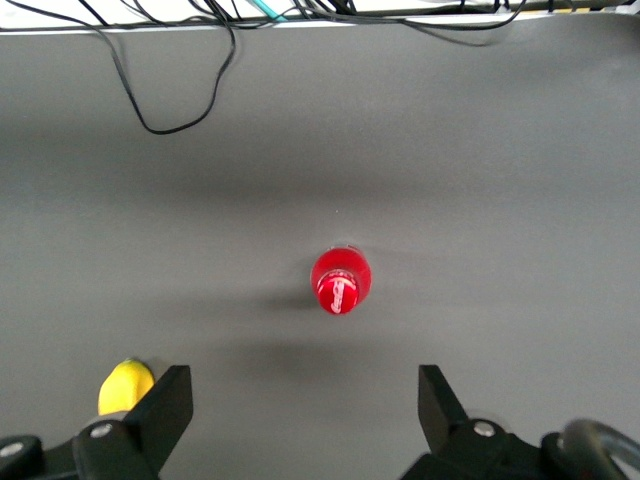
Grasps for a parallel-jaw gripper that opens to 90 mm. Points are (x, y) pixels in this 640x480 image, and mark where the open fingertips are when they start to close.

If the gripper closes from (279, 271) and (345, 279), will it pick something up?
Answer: No

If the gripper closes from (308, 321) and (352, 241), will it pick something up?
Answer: Yes

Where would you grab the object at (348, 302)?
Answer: [[306, 272], [372, 281]]

